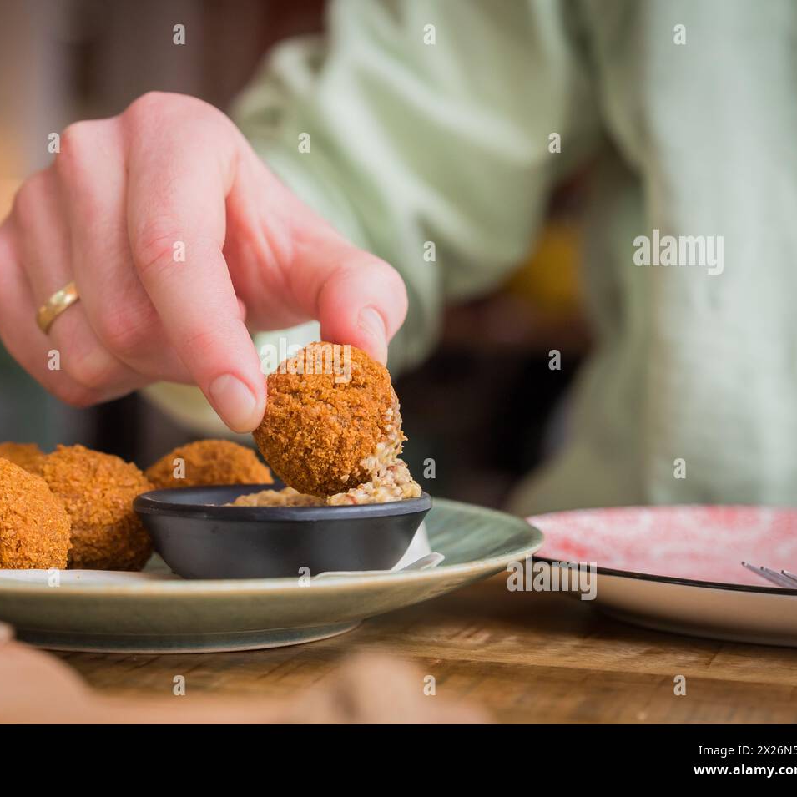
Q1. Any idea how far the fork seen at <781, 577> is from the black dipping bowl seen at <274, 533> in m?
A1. 0.153

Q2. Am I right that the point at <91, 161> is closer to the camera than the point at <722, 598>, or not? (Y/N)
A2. N.

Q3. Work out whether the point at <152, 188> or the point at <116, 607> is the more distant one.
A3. point at <152, 188>

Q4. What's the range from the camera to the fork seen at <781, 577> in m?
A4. 0.458

